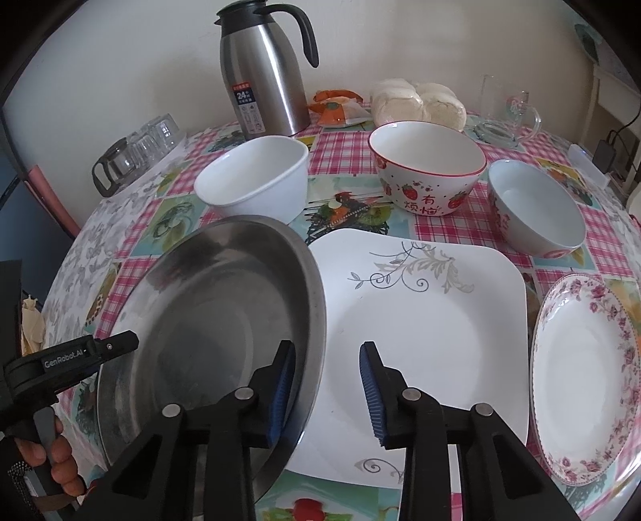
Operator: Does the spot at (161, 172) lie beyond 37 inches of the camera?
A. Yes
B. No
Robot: B
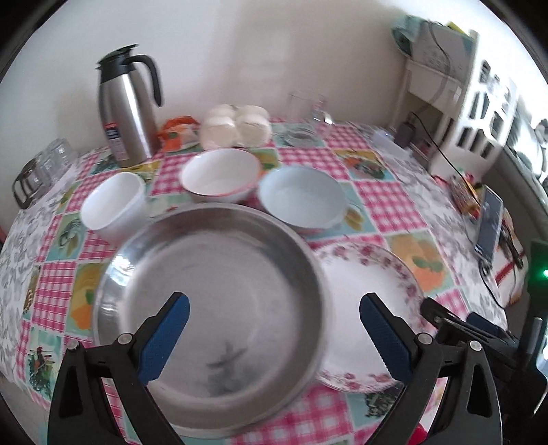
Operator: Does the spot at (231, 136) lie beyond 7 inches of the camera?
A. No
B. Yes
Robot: B
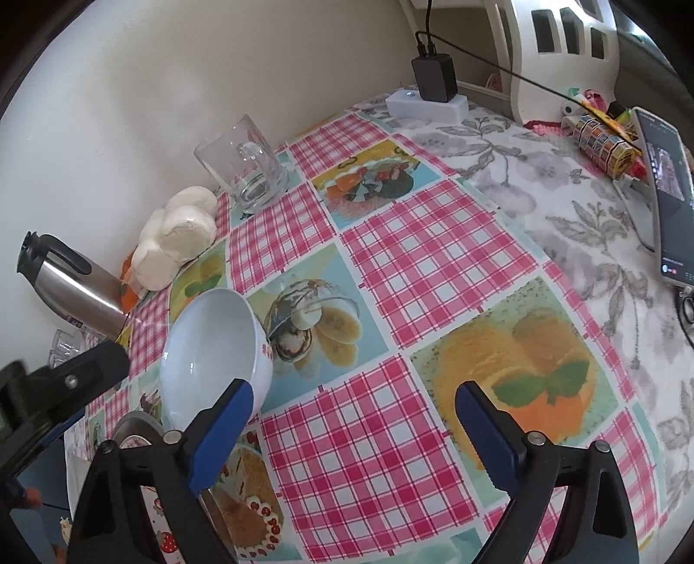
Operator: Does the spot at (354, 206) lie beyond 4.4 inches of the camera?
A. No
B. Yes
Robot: B
